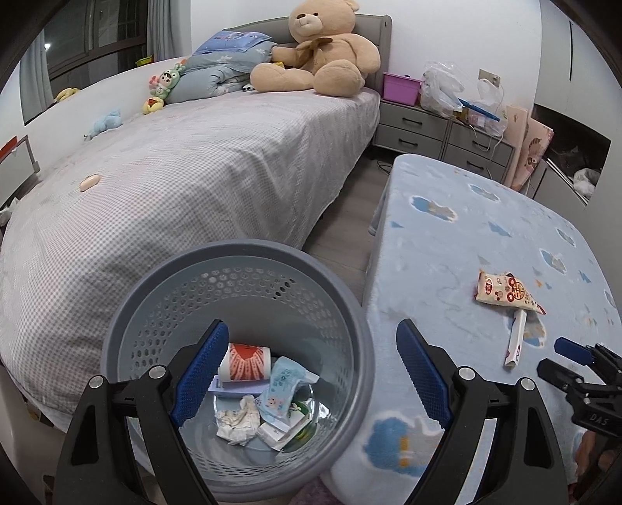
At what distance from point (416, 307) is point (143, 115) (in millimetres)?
1738

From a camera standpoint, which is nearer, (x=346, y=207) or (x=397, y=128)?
(x=346, y=207)

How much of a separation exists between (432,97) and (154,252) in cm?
150.4

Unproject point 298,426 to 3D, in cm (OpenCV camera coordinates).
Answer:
(-2.2, 25.4, 31.6)

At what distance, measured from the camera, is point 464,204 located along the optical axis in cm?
38.2

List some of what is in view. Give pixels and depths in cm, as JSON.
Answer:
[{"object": "round grey perforated plastic bin", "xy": [233, 253], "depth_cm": 27.2}, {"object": "grey checked cover", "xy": [175, 175], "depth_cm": 30.3}, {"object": "light blue pouch", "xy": [281, 392], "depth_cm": 31.7}]

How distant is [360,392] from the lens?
0.158 meters

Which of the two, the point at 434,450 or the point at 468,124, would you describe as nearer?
the point at 434,450

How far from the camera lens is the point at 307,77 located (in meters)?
1.013

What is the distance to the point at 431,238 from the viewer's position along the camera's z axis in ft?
1.005

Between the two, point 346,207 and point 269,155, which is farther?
point 346,207

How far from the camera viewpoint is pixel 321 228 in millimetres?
973

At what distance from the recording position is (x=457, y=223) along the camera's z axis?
33.8 centimetres

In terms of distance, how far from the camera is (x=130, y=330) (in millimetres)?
201

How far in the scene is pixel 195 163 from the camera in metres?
0.331

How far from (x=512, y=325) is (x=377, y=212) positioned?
0.511 meters

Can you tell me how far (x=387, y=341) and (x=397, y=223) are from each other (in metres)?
0.185

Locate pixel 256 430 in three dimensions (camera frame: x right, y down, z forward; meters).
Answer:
(-0.088, 0.261, 0.305)
